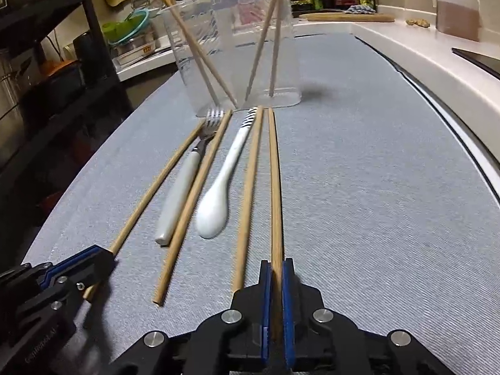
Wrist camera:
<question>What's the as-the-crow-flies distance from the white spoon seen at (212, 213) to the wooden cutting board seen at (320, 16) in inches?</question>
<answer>31.1 inches.</answer>
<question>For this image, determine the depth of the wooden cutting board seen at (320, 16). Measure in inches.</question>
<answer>24.5 inches.</answer>
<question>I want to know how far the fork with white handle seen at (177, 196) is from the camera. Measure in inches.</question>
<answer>7.1 inches.</answer>
